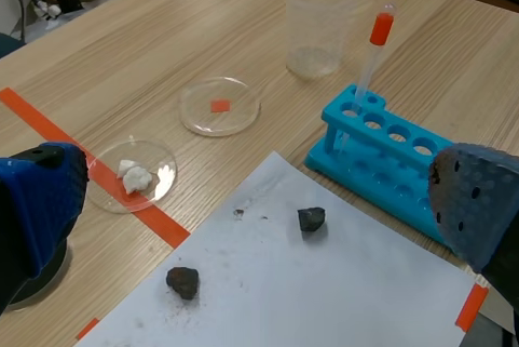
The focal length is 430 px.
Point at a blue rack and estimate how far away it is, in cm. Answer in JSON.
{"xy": [387, 176], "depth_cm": 38.5}
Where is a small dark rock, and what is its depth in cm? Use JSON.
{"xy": [181, 279], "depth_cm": 32.9}
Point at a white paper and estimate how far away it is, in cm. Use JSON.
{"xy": [328, 321], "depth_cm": 31.8}
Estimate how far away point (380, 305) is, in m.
0.323
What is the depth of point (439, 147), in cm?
32.6
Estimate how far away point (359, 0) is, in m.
0.611
